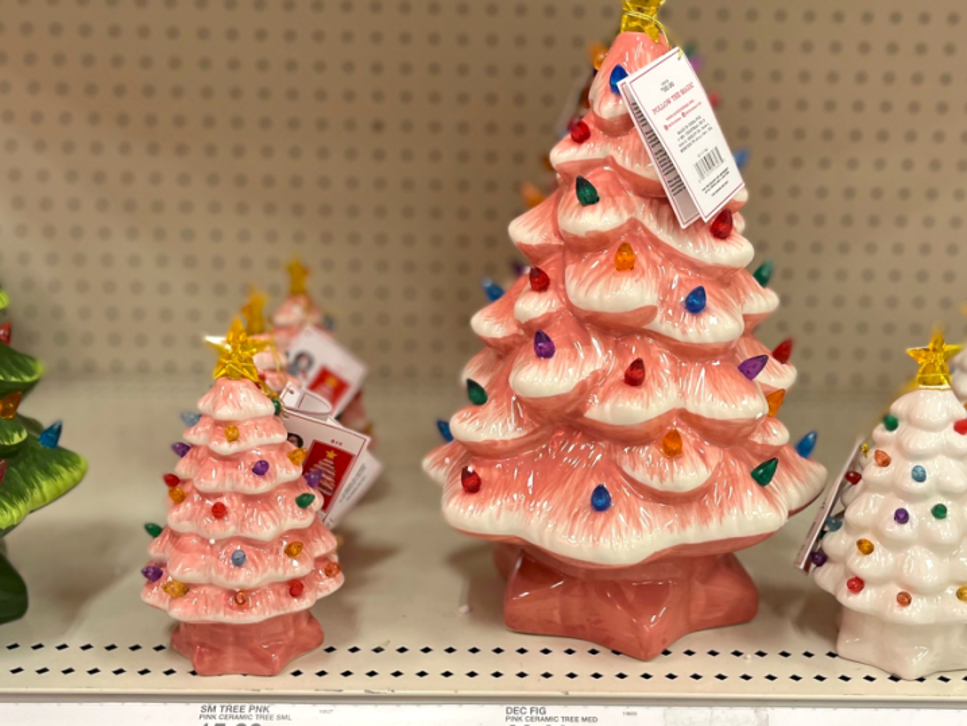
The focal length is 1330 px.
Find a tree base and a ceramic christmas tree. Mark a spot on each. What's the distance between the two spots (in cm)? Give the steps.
Tree base: pixel (625, 598), depth ≈ 70.5 cm
Ceramic christmas tree: pixel (242, 533), depth ≈ 65.5 cm
Offset across the image ≈ 19.6 cm
Depth offset = 70.5 - 65.5 = 5.0 cm
Straight-line distance = sqrt(offset across the image^2 + depth offset^2) = sqrt(19.6^2 + 5.0^2) = 20.2 cm
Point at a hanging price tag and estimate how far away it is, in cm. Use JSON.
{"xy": [683, 136], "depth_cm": 65.4}
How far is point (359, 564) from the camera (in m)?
0.806
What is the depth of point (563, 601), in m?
0.718
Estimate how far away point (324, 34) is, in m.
0.972
